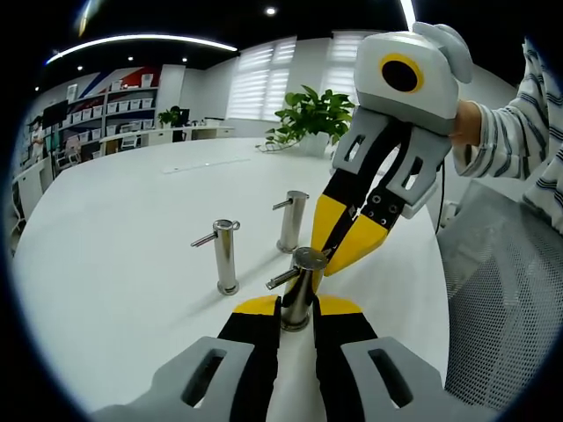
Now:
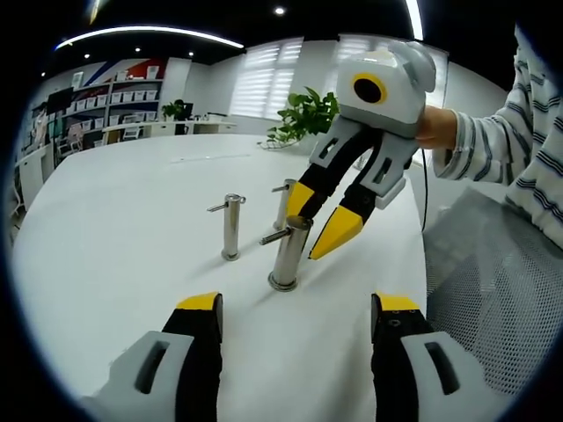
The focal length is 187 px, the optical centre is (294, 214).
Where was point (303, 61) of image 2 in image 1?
[297, 60]
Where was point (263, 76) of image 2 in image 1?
[258, 78]
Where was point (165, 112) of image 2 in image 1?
[162, 120]
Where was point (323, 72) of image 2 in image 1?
[319, 70]
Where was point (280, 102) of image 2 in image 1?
[276, 103]
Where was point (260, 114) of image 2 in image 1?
[258, 116]
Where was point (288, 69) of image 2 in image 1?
[283, 69]
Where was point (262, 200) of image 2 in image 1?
[262, 214]
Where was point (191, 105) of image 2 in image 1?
[187, 110]
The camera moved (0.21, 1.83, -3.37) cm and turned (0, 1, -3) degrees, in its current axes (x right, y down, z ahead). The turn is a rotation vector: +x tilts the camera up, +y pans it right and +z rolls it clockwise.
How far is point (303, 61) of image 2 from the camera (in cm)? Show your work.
In image 1: (297, 60)
Lens distortion: too large to triangulate
Depth ≈ 241.9 cm
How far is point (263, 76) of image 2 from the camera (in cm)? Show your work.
In image 1: (258, 78)
Lens distortion: too large to triangulate
Depth ≈ 296.0 cm
